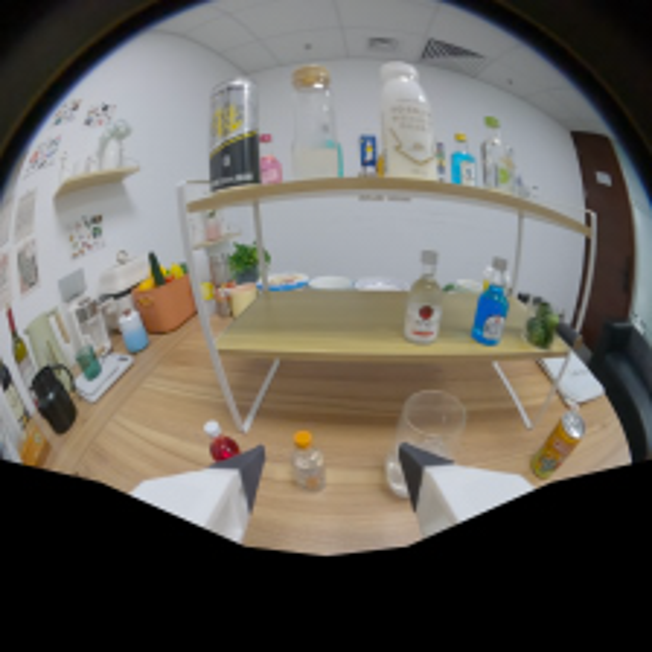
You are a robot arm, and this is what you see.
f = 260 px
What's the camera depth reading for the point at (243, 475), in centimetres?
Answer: ~9.2 cm
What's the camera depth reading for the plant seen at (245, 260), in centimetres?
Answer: ~139.7 cm
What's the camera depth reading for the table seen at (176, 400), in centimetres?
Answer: ~41.7 cm
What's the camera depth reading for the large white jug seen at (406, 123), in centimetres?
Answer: ~16.1 cm
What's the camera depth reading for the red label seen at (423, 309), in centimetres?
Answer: ~24.5 cm
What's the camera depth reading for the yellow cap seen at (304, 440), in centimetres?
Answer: ~23.4 cm
